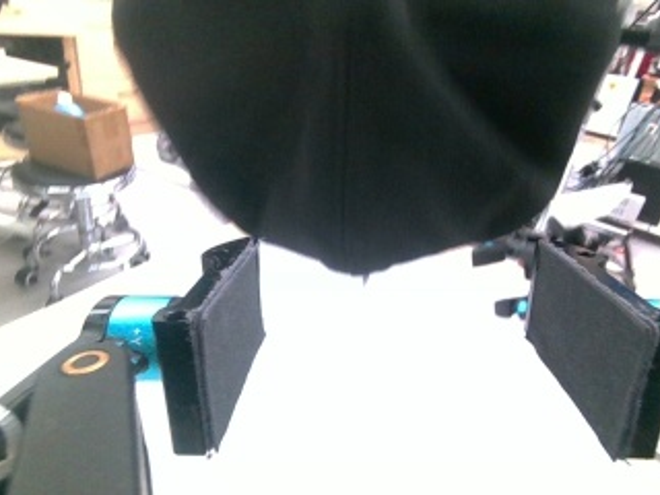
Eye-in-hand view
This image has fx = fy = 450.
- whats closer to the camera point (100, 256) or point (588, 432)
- Point (588, 432)
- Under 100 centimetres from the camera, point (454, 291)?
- Yes
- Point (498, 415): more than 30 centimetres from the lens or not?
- Yes
